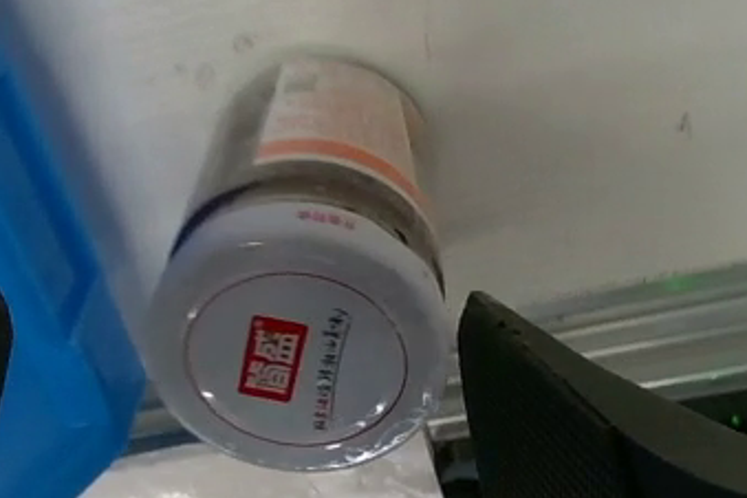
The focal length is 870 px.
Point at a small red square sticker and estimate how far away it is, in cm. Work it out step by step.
Pixel: (276, 340)
Opposite edges: (246, 353), (298, 364)
Span in the image = sqrt((298 - 246)^2 + (364 - 353)^2) = 53 px
Physical span ≈ 1.0 cm
Distance from the camera = focal length * physical span / span in the image = 870 * 1.0 / 53 = 16.4 cm
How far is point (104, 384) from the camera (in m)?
0.242
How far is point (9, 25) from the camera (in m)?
0.244
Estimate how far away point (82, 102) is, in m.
0.254
